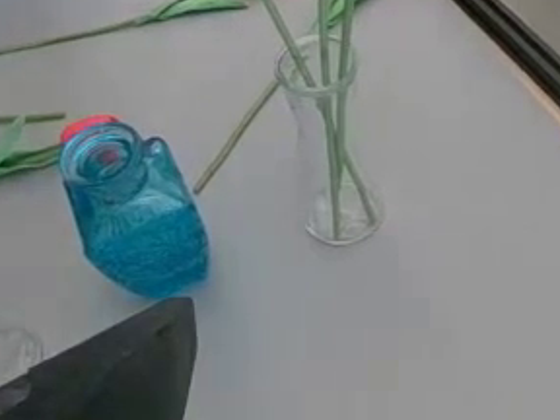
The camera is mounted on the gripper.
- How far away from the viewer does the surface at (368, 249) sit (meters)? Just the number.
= 0.432
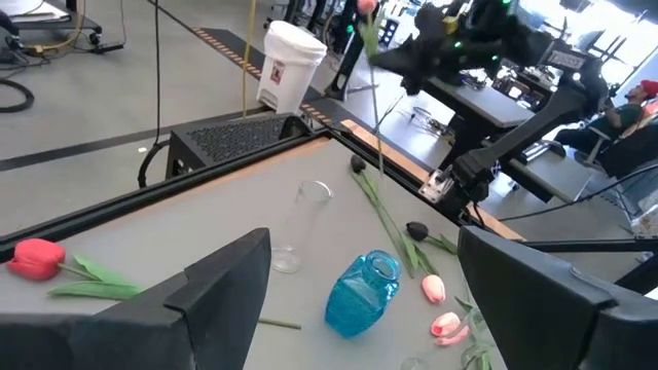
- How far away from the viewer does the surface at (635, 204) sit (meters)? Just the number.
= 4.108
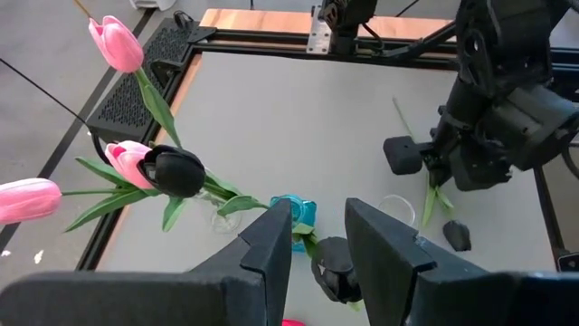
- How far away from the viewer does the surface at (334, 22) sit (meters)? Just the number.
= 0.588
